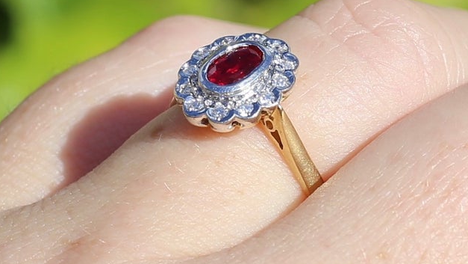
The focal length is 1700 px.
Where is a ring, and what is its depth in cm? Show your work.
Pixel: (246, 94)
Edge pixels: (198, 48), (322, 176)
Size in the image = sqrt((322 - 198)**2 + (176 - 48)**2) = 178 px
Actual size ~ 1.9 cm
Depth = focal length * actual size / size in the image = 1700 * 1.9 / 178 = 18.1 cm
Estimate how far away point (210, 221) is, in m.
0.179
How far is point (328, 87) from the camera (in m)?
0.188
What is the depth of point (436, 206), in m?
0.174
